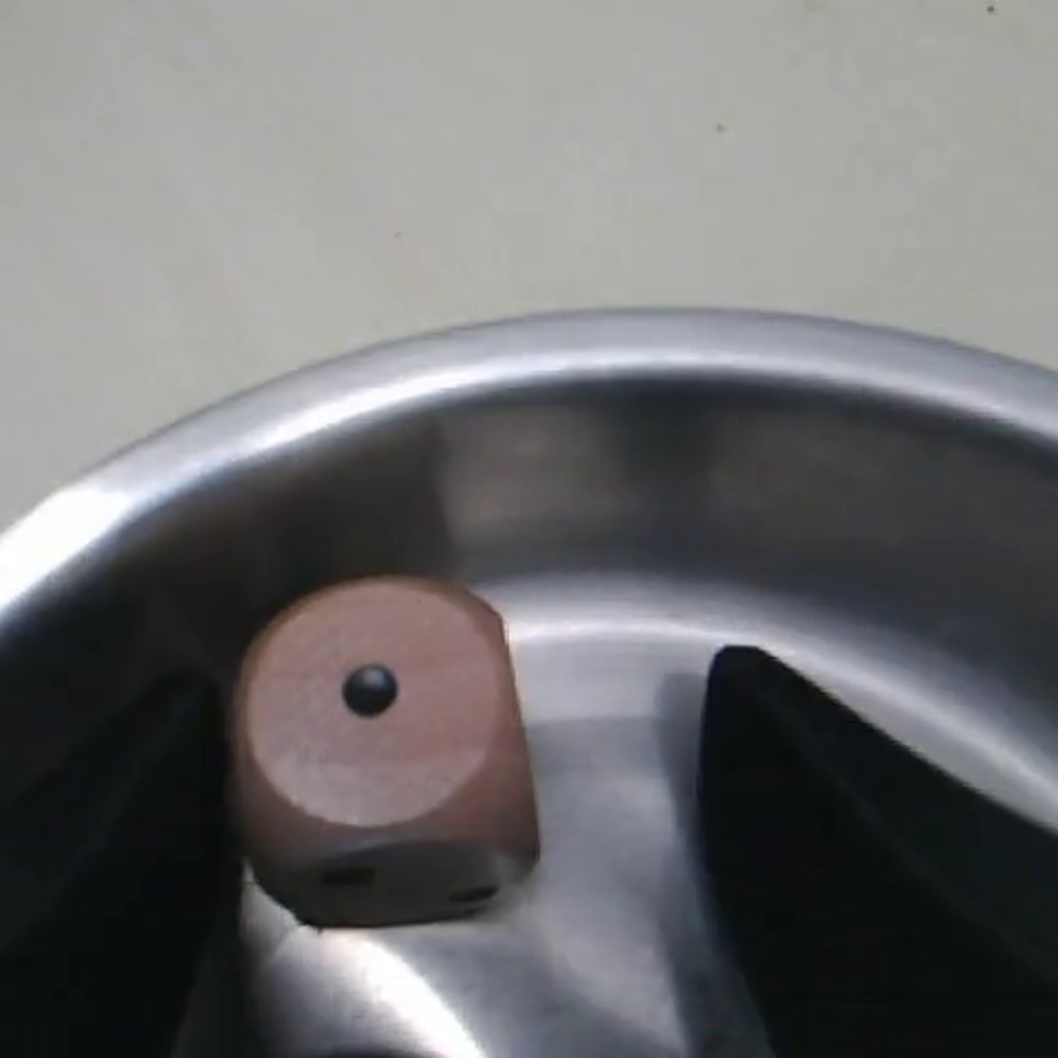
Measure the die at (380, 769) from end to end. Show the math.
Real span ≈ 3.9 cm
Edges: (356, 583), (400, 922)
Apparent span = sqrt((400 - 356)^2 + (922 - 583)^2) = 342 px
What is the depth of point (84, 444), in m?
0.17
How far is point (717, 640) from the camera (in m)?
0.14
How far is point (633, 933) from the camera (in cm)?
12.7
